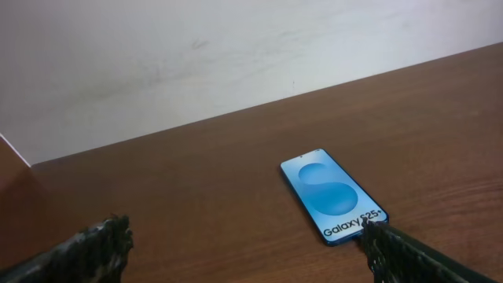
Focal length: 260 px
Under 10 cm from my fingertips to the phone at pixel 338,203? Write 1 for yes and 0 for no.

0

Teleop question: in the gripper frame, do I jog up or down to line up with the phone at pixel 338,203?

down

